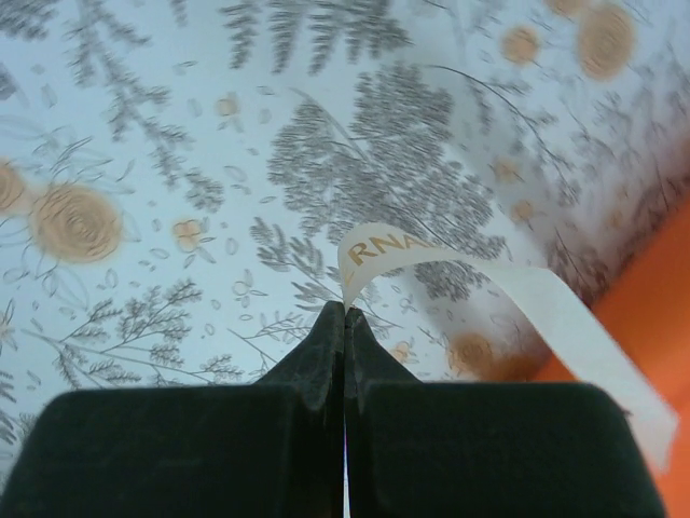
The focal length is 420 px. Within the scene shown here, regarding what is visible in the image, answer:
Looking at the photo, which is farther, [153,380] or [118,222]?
[153,380]

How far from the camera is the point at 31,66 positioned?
186mm

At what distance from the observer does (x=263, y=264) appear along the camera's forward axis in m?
0.23

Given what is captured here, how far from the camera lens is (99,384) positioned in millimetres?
232

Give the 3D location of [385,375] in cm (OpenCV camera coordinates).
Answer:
(0.9, 2.3, 8.5)

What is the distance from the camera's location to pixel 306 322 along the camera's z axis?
24.9 cm

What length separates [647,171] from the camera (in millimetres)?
272

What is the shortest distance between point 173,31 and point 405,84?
4.61 inches

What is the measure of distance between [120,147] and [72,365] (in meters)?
0.12

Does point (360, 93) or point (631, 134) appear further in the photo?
point (631, 134)

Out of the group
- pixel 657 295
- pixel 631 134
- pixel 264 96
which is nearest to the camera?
pixel 264 96

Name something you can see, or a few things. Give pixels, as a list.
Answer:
- ribbon [561, 313]

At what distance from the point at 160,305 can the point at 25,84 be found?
0.12 meters

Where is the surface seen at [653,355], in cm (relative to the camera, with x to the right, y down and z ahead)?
(16.8, 5.1, 22.4)

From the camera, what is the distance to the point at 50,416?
0.03 meters

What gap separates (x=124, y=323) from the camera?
0.740ft

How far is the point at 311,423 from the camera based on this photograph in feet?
0.15

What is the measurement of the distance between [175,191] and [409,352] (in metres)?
0.17
